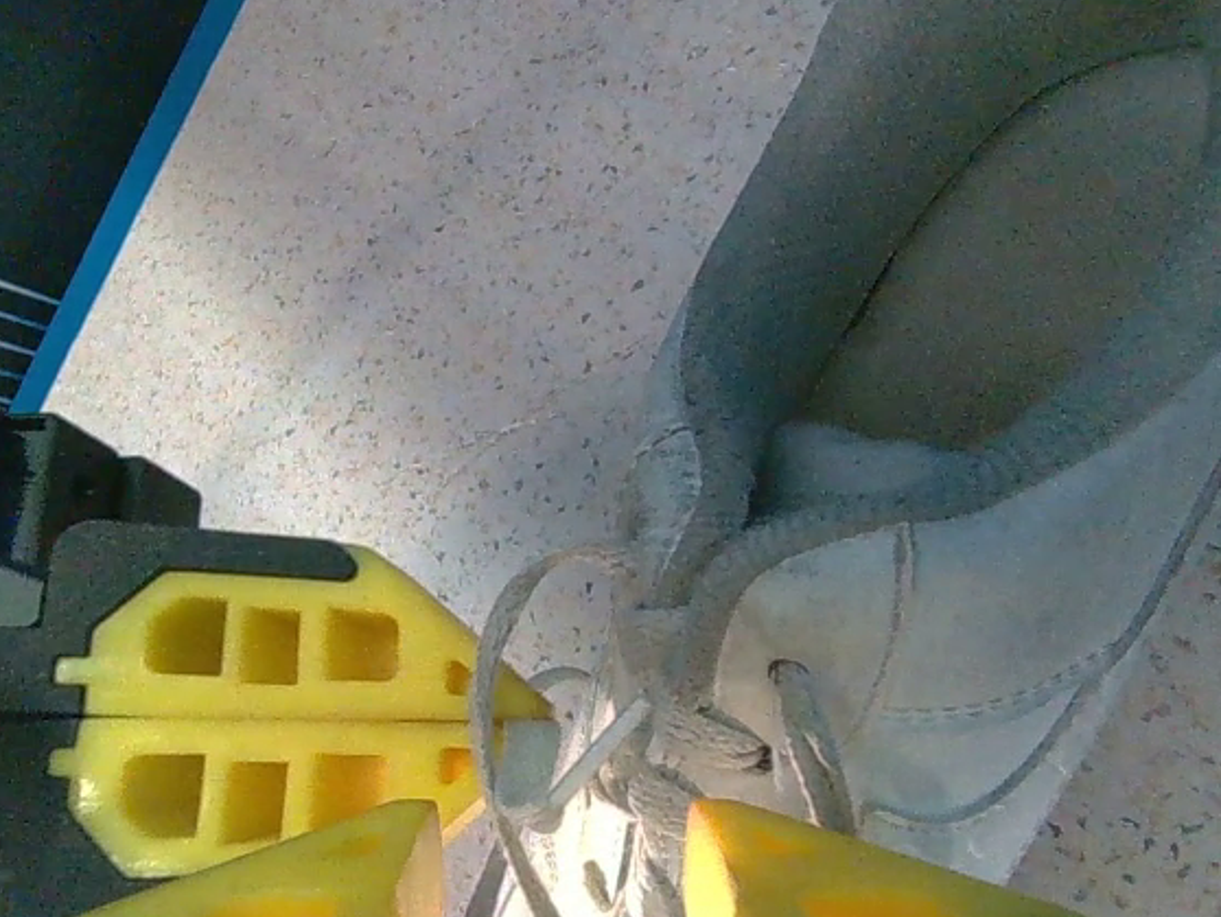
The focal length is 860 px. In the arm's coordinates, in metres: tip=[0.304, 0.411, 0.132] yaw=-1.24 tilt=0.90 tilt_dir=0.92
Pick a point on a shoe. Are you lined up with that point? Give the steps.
Shoe: at (948, 390)
Spot straight below the gripper: (649, 829)
Gap right in the image: about 0.028 m
Gap up in the image: about 0.079 m
Image right, in the arm's axes = (cos(yaw), sin(yaw)) = (cos(-1.24), sin(-1.24)) = (0.325, -0.946)
Image up, in the arm's axes = (-sin(yaw), cos(yaw)) = (0.946, 0.325)
Move = gap right * image right + gap up * image up = 0.028 * (0.325, -0.946) + 0.079 * (0.946, 0.325) = (0.084, -0.001) m
Target = tip + move = (0.304, 0.411) + (0.084, -0.001) = (0.388, 0.410) m
Distance to move = sqrt(0.084^2 + (-0.001)^2) = 0.084 m
Lined up (within 0.02 m)? 0.084 >= 0.02, so no
